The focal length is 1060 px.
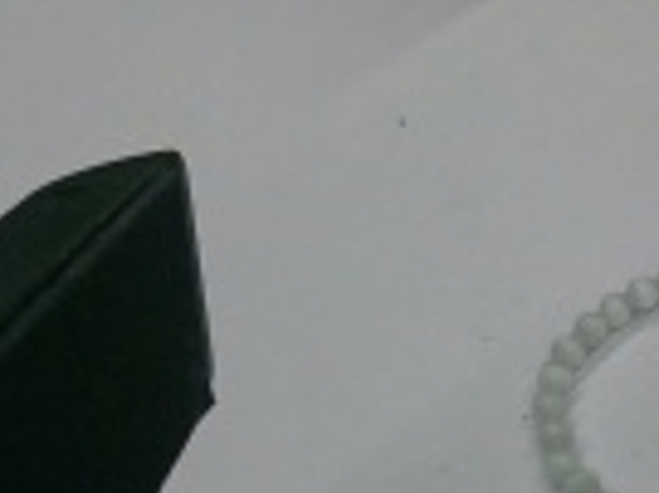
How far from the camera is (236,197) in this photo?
24.0 centimetres

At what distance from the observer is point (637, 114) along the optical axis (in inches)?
8.45

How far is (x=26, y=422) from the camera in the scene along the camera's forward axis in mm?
78

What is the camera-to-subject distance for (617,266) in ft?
0.614

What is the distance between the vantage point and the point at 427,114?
239mm

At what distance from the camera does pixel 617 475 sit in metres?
0.157

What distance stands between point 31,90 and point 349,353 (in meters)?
0.147

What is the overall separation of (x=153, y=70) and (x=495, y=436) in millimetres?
159

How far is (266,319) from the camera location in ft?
0.687

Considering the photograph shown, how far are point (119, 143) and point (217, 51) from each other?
0.037 meters

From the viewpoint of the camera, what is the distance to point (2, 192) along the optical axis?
27.3 cm

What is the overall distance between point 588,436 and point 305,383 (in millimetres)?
54

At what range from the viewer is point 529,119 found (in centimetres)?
22.5

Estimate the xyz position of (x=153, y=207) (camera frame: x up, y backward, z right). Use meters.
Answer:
(0.003, -0.096, -0.014)

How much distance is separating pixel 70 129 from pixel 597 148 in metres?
0.137

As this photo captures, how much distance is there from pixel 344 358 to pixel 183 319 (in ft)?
0.319

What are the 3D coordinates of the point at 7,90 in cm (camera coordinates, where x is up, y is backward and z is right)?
(4.2, -30.8, -8.3)

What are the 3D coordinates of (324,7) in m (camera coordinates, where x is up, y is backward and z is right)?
(0.063, -0.287, 0.000)
